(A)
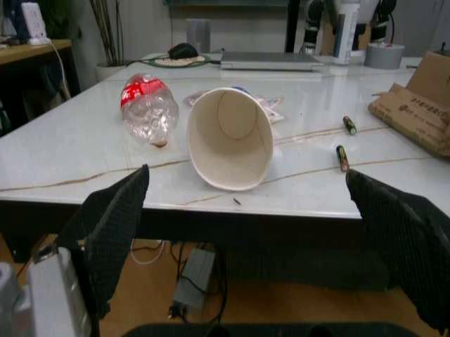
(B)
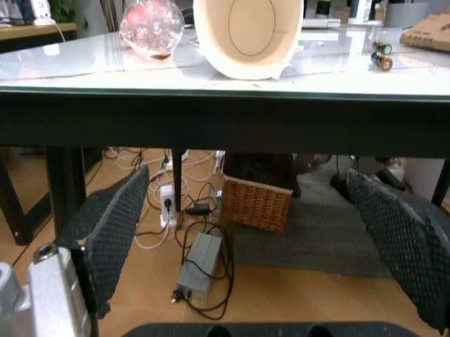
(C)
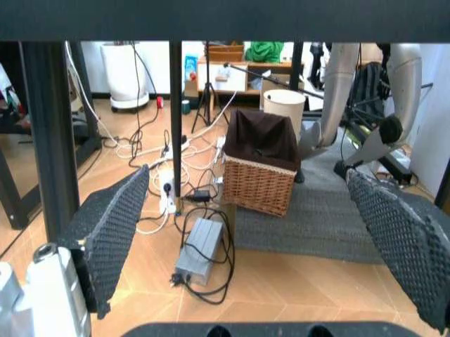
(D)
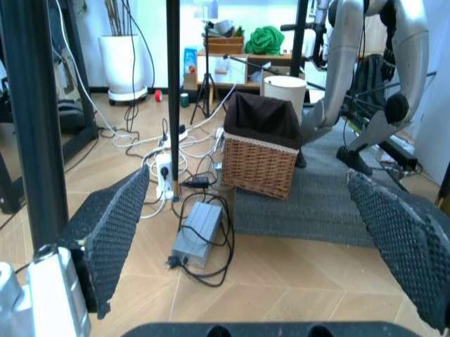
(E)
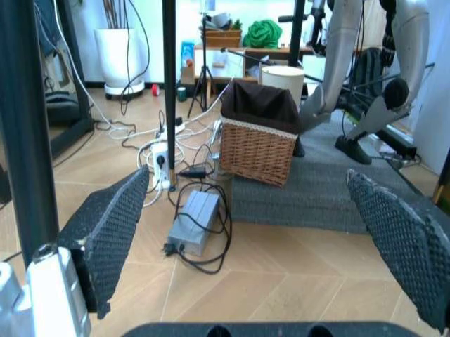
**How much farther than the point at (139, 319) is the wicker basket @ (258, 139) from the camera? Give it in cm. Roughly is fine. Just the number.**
24

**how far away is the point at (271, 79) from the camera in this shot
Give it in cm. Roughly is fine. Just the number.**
128

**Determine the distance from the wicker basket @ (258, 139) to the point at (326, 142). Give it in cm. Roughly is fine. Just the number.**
61

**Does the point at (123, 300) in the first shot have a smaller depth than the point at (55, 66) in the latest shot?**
Yes

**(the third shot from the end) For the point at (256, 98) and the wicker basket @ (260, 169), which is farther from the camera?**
point at (256, 98)

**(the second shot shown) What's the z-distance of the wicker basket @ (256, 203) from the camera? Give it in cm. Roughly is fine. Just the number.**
102

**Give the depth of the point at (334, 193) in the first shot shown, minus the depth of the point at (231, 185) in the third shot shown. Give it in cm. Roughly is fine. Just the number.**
-76

